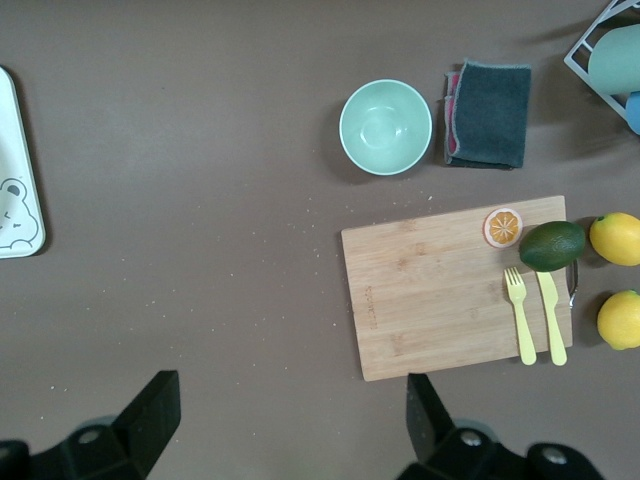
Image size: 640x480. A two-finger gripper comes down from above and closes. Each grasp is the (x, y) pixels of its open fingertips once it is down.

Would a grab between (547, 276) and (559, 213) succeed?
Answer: Yes

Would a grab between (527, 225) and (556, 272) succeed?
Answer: Yes

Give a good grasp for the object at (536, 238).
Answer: [[526, 269], [573, 221]]

